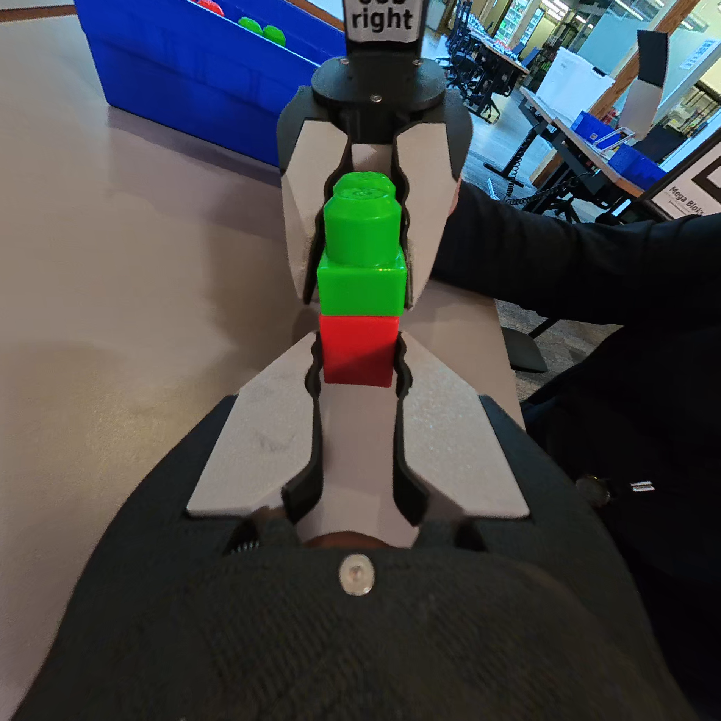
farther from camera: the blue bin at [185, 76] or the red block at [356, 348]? blue bin
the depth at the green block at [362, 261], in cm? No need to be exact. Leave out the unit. 11
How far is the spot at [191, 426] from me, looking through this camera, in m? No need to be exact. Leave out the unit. 0.17
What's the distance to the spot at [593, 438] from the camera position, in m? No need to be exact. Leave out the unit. 0.34
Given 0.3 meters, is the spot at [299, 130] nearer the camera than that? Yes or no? Yes
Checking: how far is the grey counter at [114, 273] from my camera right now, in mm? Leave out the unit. 199
